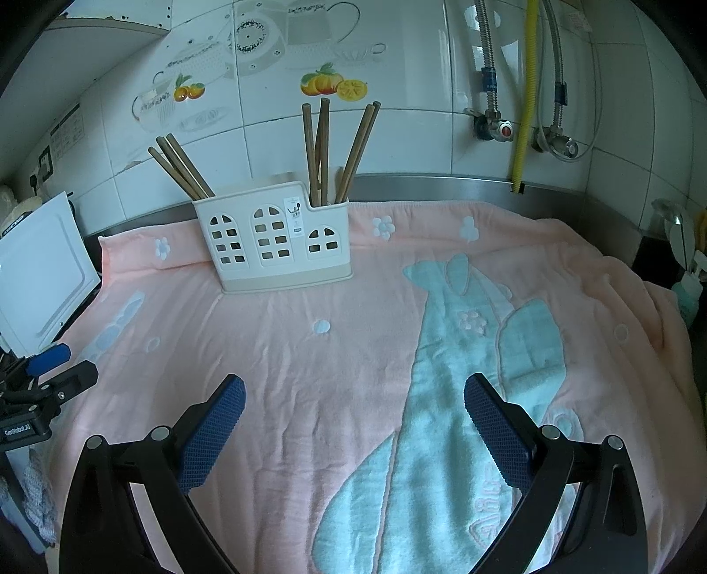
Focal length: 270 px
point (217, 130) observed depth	34.2 cm.
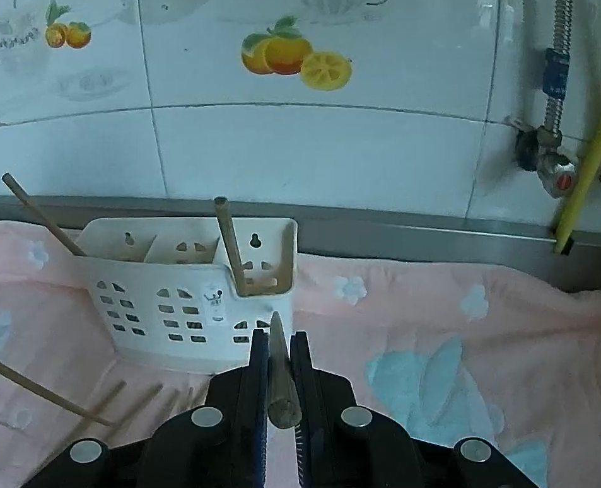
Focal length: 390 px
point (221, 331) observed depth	33.1 cm.
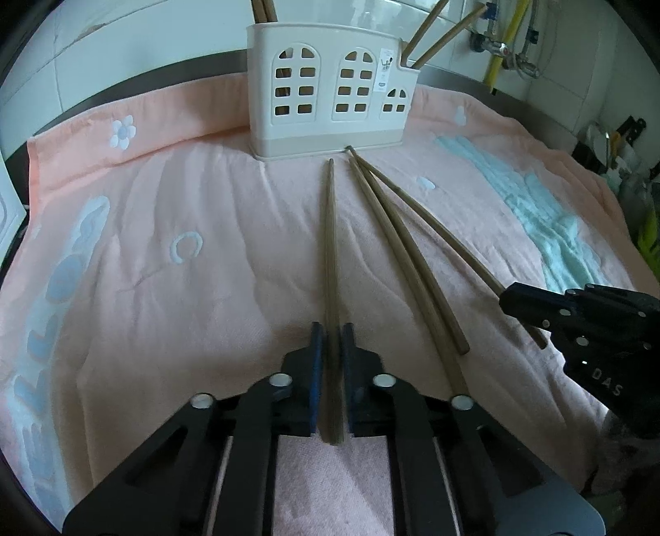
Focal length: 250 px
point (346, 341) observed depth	10.6 cm.
